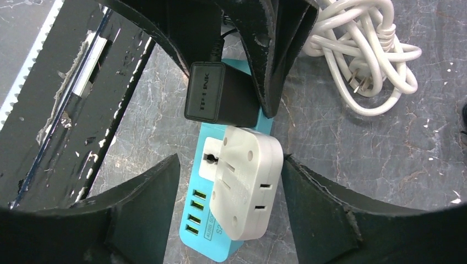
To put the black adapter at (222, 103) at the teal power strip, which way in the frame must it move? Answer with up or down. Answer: down
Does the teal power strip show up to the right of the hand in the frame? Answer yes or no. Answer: no
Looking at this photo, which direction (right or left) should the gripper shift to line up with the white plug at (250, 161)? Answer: right
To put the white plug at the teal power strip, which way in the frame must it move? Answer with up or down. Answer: down
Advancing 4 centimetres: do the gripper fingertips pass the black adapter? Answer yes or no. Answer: yes
